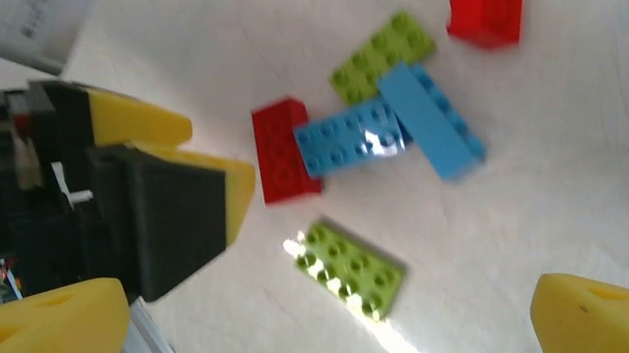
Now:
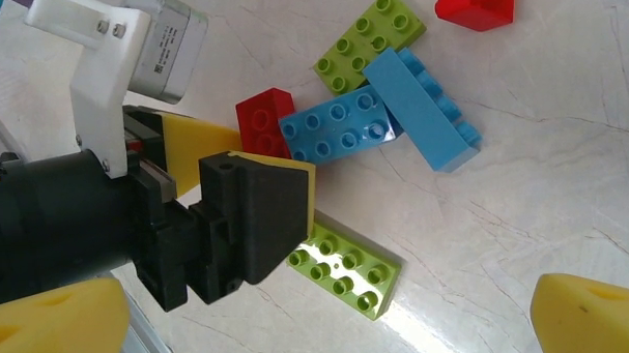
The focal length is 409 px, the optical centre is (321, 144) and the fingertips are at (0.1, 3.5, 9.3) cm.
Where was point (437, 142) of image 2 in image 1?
[445, 152]
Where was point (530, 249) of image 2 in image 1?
[530, 258]
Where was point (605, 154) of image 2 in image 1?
[604, 171]
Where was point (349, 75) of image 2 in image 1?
[362, 86]
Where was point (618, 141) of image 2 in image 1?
[615, 159]
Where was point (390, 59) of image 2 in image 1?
[401, 72]
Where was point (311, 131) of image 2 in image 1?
[325, 140]
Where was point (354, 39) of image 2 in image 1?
[368, 54]
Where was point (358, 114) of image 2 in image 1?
[370, 124]
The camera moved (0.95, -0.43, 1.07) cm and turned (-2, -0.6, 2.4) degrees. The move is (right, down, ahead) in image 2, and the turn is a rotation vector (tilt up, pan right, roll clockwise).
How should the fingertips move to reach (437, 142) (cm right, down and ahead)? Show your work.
Match in image 1: (445, 152)
Lens distortion: small
Without the rotation = (445, 152) rotated by (2, 0.6, -2.4) degrees = (450, 132)
Disparity in x = 450 - 437 = 13 px
Pixels from centre = 450 - 321 = 129 px
Depth = (focal length * move right - pixels from centre * move ahead) / disparity = (409 * 0.95 - 129 * 1.07) / 13 = (388.55 - 138.03) / 13 = 250.52 / 13 = 19.3 cm
Right of the camera = (x - centre x) * depth / focal length = (437 - 321) * 19.3 / 409 = 5.5 cm
Down from the camera = (y - centre y) * depth / focal length = (142 - 144) * 19.3 / 409 = -0.1 cm
Offset = (right, down, depth) - fingertips = (5.5, -0.1, 19.3) - (0.1, 3.5, 9.3) = (5.4, -3.6, 10.0) cm
Between the fingers? no
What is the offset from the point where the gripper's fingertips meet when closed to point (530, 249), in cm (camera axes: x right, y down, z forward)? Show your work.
Match in image 1: (530, 258)
Lens distortion: small
Without the rotation = (530, 258) rotated by (2, 0.6, -2.4) degrees = (538, 234)
Disparity in y = 234 - 249 = -15 px
Pixels from centre = 234 - 144 = 90 px
Depth = (focal length * move down - pixels from centre * move ahead) / disparity = (409 * (-0.43) - 90 * 1.07) / (-15) = (-175.87 - 96.3) / (-15) = -272.17 / (-15) = 18.1 cm
Right of the camera = (x - centre x) * depth / focal length = (530 - 321) * 18.1 / 409 = 9.2 cm
Down from the camera = (y - centre y) * depth / focal length = (249 - 144) * 18.1 / 409 = 4.6 cm
Offset = (right, down, depth) - fingertips = (9.2, 4.6, 18.1) - (0.1, 3.5, 9.3) = (9.1, 1.1, 8.8) cm
Between the fingers? no
